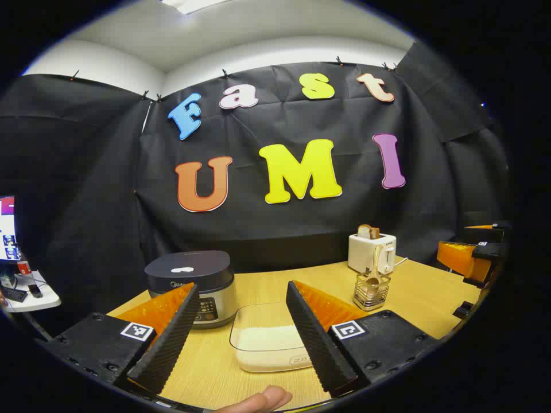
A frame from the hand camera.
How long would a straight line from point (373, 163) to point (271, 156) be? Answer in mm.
444
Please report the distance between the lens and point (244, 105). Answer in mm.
782
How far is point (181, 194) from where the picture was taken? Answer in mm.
784
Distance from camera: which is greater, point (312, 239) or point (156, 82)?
point (156, 82)
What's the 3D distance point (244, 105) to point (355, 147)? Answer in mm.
581
